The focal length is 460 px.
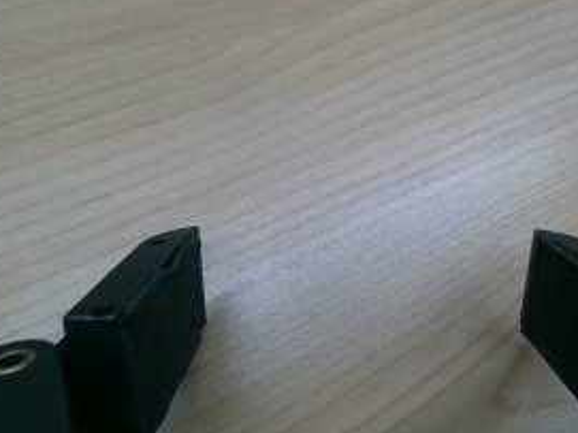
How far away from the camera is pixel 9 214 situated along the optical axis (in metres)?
0.123

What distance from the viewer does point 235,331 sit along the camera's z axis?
104 mm

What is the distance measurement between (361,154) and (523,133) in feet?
0.160

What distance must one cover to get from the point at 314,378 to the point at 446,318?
0.109 feet

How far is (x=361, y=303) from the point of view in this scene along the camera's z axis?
10.7 cm

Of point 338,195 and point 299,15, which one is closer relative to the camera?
point 338,195

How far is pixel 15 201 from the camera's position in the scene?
0.124m

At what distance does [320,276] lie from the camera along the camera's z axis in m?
0.111

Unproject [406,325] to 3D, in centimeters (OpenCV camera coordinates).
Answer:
(2.7, 2.5, 10.4)

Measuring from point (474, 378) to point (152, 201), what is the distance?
0.293 ft

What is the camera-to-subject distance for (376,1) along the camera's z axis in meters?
0.164

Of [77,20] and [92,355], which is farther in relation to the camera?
[77,20]

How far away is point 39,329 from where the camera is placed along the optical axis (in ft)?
0.350

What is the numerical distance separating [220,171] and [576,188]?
0.319 feet

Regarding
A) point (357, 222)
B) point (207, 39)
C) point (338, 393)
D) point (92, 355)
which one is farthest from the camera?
point (207, 39)

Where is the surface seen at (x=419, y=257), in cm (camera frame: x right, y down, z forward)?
(3.2, 1.0, 11.2)

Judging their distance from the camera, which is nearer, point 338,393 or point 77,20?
point 338,393

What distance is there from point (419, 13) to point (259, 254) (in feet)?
0.347

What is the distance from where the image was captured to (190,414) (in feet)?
0.315

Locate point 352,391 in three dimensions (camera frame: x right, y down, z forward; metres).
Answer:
(0.014, 0.037, 0.097)

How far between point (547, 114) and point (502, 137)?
1.8 centimetres

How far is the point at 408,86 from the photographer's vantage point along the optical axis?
0.142 meters

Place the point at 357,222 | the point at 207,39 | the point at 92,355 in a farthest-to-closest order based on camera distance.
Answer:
1. the point at 207,39
2. the point at 357,222
3. the point at 92,355
